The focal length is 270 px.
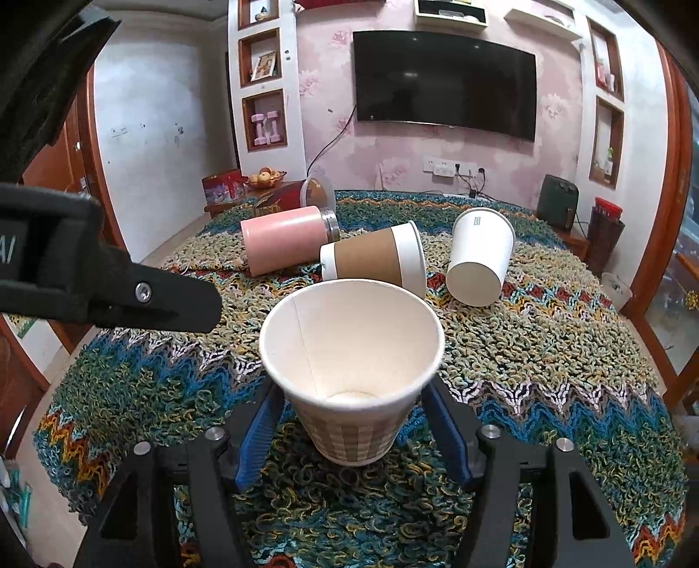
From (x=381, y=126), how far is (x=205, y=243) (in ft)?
4.55

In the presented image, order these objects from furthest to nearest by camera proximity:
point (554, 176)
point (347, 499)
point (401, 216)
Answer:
point (554, 176)
point (401, 216)
point (347, 499)

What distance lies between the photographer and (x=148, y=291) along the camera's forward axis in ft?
0.20

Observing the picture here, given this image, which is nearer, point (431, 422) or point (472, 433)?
point (472, 433)

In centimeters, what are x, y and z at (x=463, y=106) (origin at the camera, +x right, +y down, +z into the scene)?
(61.0, -112.4, 109.3)

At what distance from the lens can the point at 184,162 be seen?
192.7 cm

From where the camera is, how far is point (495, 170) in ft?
4.37

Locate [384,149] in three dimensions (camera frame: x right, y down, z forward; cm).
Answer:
(18.5, -94.6, 140.0)

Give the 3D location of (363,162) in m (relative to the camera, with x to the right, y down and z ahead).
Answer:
(0.059, -0.891, 1.472)

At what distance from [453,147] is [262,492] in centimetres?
171.2

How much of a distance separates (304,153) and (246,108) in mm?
512

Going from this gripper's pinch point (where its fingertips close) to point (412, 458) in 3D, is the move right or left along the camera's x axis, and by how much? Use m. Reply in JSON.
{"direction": "right", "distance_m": 0.033}

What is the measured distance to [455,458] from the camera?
6.9 cm

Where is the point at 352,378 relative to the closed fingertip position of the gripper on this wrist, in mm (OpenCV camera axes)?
(-2, 4, 23)

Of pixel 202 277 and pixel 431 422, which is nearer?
pixel 431 422

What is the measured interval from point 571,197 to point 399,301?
1.65m

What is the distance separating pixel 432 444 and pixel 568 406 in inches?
4.45

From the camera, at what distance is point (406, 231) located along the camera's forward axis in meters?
0.21

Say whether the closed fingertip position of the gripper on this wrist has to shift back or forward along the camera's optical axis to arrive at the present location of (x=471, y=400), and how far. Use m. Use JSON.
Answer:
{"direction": "forward", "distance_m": 0.033}

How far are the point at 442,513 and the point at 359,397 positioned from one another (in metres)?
0.09

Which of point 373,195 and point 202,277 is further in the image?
point 373,195

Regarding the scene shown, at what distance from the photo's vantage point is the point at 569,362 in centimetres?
17.2

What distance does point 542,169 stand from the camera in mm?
1226

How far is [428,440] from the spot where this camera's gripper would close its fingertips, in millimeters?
61

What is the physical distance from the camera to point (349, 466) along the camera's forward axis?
0.431 feet

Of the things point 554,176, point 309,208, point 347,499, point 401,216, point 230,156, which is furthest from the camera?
point 230,156

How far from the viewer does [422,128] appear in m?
1.27
